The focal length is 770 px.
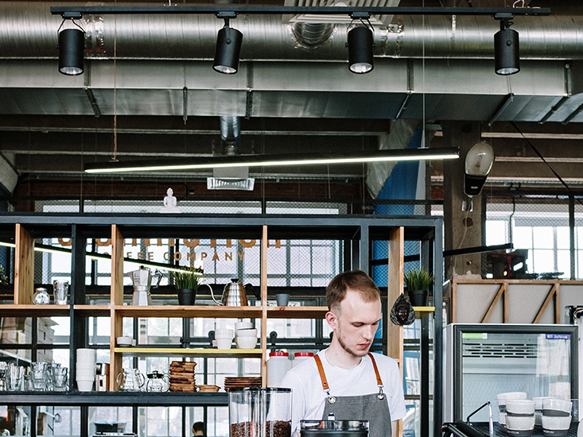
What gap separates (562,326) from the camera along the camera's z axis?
597cm

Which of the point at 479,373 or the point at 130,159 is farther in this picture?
the point at 130,159

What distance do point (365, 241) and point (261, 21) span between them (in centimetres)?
189

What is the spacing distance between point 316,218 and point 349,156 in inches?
55.2

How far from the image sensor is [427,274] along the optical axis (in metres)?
5.31

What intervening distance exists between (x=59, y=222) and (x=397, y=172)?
607cm

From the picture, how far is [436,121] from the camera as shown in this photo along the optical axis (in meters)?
8.93

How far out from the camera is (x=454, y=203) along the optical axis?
805 centimetres

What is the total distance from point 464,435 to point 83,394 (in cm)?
284

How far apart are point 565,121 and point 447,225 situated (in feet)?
5.29

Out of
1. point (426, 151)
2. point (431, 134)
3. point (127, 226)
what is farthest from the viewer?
point (431, 134)

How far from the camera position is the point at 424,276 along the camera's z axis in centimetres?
528

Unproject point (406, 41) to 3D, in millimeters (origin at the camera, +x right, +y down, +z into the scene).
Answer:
(875, -1344, 5898)

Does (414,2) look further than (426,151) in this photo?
Yes

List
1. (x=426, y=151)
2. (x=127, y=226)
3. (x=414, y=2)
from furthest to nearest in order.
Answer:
(x=414, y=2), (x=426, y=151), (x=127, y=226)

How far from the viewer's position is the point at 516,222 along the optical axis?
1320 cm

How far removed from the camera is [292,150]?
10.7 meters

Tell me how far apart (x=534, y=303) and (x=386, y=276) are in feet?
10.4

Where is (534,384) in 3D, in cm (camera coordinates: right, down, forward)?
(190, 129, 608)

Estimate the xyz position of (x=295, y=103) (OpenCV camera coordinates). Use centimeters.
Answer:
(3, -102, 687)

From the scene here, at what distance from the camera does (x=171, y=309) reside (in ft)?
16.9

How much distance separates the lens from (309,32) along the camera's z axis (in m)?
5.58

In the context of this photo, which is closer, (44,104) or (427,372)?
(427,372)
